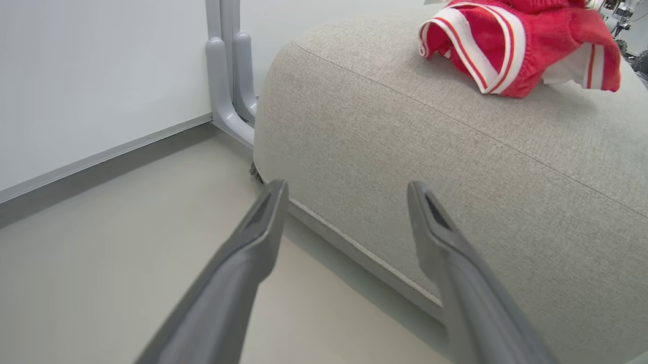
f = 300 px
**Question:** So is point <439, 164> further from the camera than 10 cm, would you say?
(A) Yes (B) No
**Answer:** (A) Yes

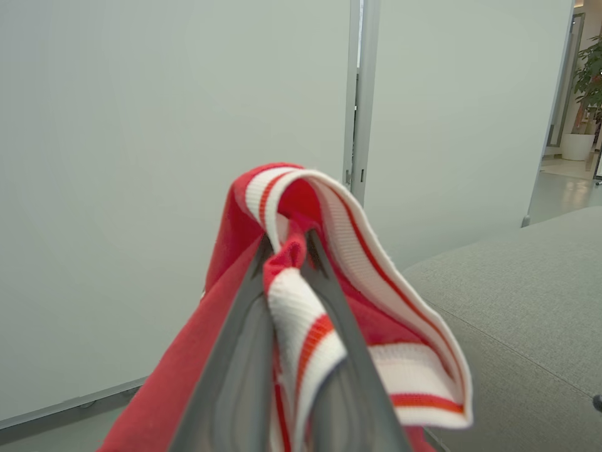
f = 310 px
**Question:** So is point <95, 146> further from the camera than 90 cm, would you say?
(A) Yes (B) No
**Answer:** (B) No

